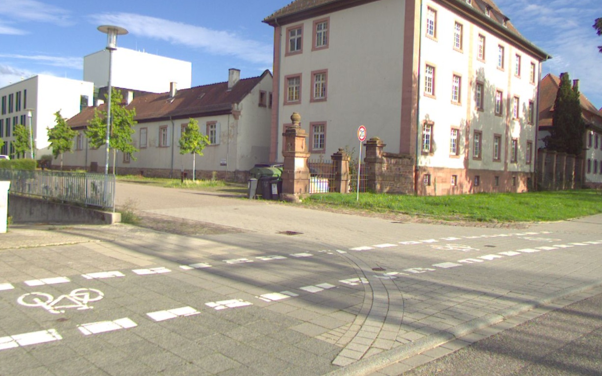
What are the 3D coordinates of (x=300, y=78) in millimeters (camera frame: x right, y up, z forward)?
(-120, 7229, 33525)

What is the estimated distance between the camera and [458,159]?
3292cm

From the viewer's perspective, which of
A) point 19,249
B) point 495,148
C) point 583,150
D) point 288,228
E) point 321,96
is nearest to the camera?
point 19,249

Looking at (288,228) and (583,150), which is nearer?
(288,228)

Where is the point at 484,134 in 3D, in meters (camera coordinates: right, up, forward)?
(12.65, 3.61, 36.28)

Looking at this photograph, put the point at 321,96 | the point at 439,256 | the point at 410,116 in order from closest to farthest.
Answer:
the point at 439,256
the point at 410,116
the point at 321,96

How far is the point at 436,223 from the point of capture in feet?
49.0

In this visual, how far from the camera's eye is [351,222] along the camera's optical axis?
13433mm

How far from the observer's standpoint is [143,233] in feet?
31.4

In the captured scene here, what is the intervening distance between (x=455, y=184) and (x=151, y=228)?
25939 millimetres

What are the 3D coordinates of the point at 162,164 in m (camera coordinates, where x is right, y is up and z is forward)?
(-12.94, 2.08, 44.19)

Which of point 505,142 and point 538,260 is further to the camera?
point 505,142

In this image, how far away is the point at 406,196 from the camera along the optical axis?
75.4 feet

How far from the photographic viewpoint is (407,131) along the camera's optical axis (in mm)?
28469

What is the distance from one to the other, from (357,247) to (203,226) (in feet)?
12.7

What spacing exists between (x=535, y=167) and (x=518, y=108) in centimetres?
609

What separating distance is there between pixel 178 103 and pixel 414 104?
2453 centimetres

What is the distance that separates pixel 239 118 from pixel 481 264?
30.9m

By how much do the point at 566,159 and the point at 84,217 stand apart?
51.7 meters

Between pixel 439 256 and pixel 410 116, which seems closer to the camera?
pixel 439 256

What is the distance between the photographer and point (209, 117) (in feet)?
130

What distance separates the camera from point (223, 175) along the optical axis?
38.4 m

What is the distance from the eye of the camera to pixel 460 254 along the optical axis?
9090 mm
